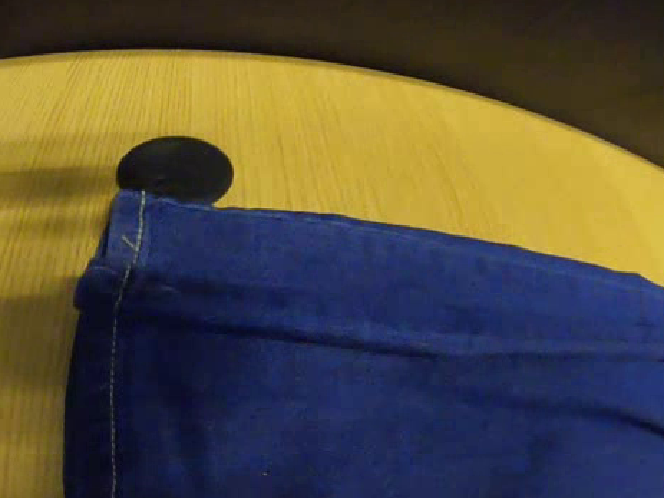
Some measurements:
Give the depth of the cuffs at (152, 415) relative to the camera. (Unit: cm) 13.5 cm.
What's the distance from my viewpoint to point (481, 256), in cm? 21.7 cm.
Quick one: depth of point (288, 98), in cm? 26.6 cm.
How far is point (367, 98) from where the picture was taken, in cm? 28.9 cm.
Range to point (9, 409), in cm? 12.2 cm.
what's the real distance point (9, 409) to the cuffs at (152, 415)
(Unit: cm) 5.5 cm.
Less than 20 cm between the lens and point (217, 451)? Yep.
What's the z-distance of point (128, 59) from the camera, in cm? 25.6 cm.
